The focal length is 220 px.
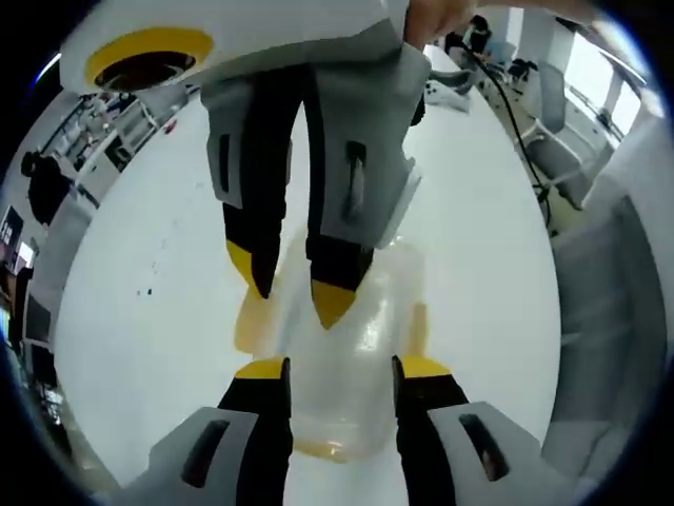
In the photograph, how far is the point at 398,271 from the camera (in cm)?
23.8

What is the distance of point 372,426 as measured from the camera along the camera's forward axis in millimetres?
165

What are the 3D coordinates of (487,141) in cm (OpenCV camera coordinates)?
(29.8, -23.1, 34.9)

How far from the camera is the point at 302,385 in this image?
0.617 ft

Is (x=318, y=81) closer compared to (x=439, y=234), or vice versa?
(x=318, y=81)

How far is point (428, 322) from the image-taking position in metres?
0.21

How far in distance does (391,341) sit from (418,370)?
0.13 metres

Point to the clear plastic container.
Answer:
(353, 337)

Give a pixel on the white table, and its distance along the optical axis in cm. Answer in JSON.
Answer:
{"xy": [158, 233], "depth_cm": 29.5}

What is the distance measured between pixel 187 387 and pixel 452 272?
1.119ft

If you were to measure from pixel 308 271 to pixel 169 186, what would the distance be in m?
0.39

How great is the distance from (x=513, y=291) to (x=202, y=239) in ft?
1.38

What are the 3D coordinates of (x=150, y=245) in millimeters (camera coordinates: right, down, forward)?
(-340, -15, 286)

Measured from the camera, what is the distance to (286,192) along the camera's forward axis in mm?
303

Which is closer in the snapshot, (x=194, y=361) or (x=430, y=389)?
(x=430, y=389)

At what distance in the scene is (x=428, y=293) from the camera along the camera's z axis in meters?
0.22

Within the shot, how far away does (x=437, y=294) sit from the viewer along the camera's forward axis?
0.727ft

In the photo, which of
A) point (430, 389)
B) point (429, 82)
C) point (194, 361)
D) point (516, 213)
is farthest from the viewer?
point (429, 82)

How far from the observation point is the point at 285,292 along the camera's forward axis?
0.769 feet
